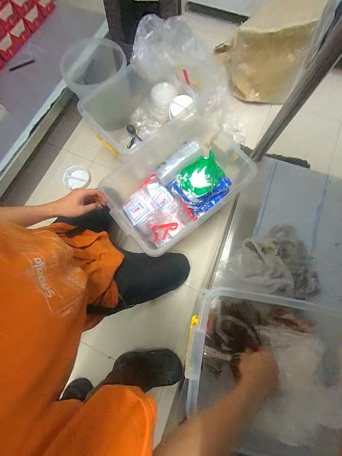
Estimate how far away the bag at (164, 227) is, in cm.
68.0
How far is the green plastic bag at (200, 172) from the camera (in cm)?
71.6
